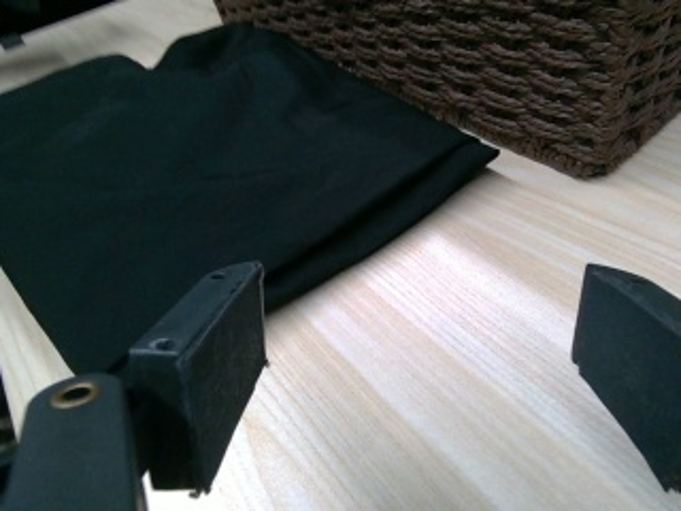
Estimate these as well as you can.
The distance from the camera to the surface at column 471, row 156 comes out to 207 mm.
The distance from the camera to the surface at column 490, row 331 comes out to 160 mm.
The distance from the camera to the surface at column 488, row 269 comes out to 180 mm.
The distance from the camera to the surface at column 30, row 243 comes out to 202 mm.
The distance from the camera to the surface at column 352, row 469 comes out to 138 mm.
The distance from the camera to the surface at column 328, row 477 comes out to 137 mm.
The vector from the surface at column 328, row 477 to the surface at column 105, row 169 has a length of 180 mm.
Looking through the camera, the surface at column 105, row 169 is about 231 mm away.
